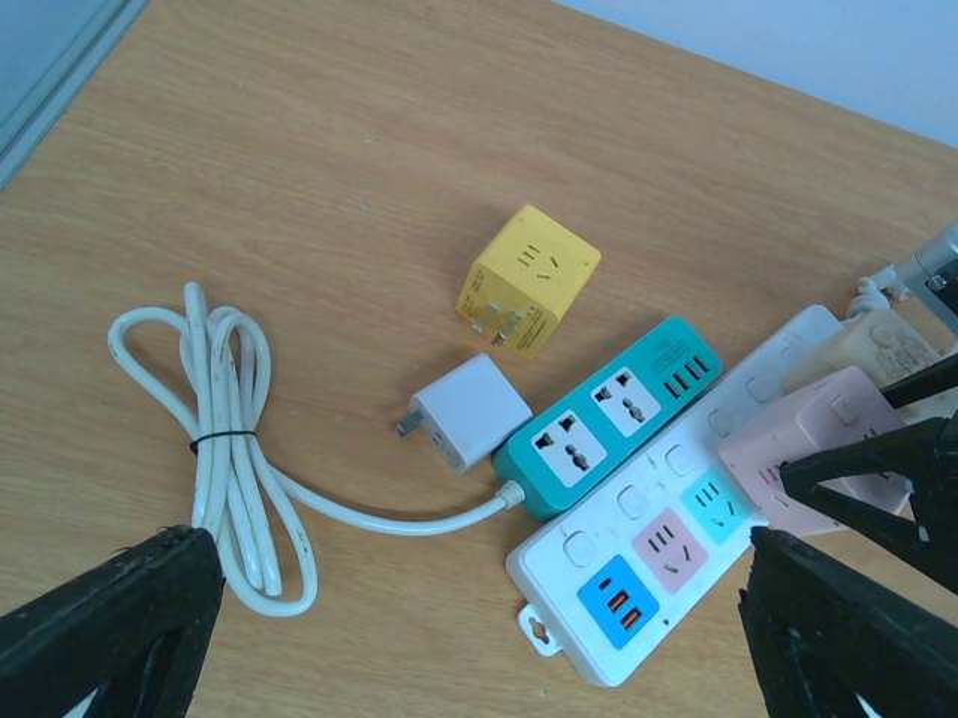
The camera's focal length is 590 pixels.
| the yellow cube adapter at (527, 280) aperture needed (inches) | 2 |
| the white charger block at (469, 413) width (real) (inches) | 2 |
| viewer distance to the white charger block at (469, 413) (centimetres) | 32 |
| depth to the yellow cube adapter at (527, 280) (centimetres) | 33 |
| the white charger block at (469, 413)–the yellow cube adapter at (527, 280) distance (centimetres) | 8 |
